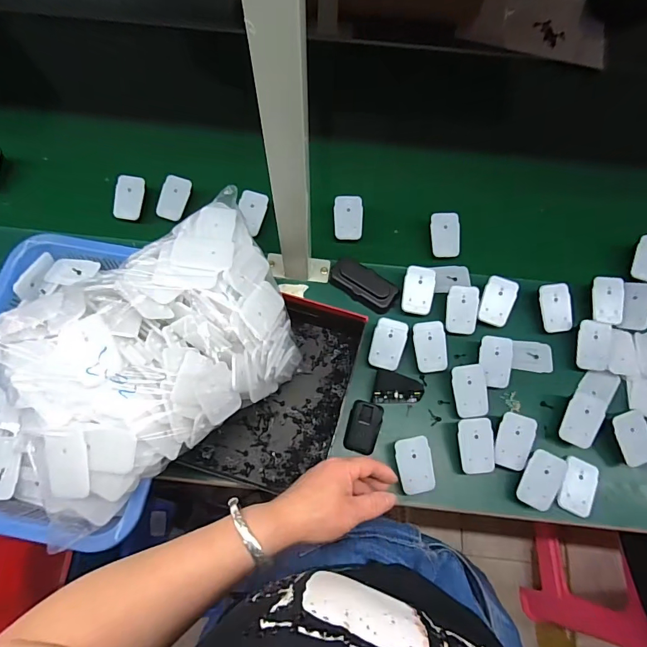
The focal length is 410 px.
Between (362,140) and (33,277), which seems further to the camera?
(362,140)

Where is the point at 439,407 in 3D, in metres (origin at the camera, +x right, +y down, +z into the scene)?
(0.164, 0.120, 0.583)

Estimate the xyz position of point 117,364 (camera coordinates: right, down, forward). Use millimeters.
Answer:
(-205, 41, 408)

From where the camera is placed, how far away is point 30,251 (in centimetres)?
53.7

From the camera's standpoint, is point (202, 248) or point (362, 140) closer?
point (202, 248)

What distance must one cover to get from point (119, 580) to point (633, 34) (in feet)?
4.05

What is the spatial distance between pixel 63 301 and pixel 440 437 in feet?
1.63

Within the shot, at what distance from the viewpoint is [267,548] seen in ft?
1.07

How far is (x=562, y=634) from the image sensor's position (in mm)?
1094

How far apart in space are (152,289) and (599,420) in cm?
59.0

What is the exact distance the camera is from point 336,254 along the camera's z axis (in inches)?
46.11

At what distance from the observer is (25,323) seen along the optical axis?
1.429 ft

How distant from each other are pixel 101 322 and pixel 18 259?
0.707ft

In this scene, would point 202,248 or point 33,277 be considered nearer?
point 202,248

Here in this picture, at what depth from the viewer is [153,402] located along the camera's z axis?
41.9 cm

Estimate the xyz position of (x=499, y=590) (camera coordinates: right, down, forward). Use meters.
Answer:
(0.487, 0.737, 1.136)

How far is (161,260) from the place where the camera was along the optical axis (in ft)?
1.54

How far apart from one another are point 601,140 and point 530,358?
2.448 feet

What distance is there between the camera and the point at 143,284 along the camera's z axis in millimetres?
456

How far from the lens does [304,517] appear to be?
1.108ft

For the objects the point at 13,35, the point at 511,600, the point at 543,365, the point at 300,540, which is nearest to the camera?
the point at 300,540

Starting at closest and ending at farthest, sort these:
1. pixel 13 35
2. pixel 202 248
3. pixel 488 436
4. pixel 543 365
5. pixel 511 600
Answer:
1. pixel 202 248
2. pixel 488 436
3. pixel 543 365
4. pixel 13 35
5. pixel 511 600

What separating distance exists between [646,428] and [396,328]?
13.70 inches
